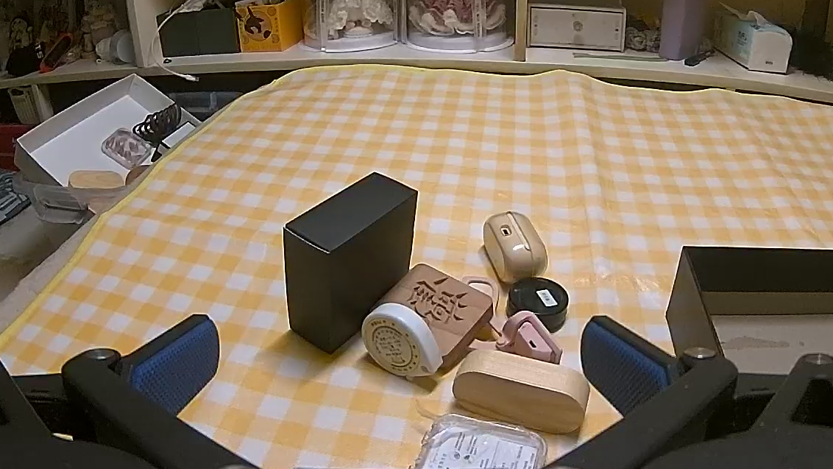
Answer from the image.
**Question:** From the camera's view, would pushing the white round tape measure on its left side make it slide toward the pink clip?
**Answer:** yes

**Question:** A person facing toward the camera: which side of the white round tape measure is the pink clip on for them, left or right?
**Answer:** left

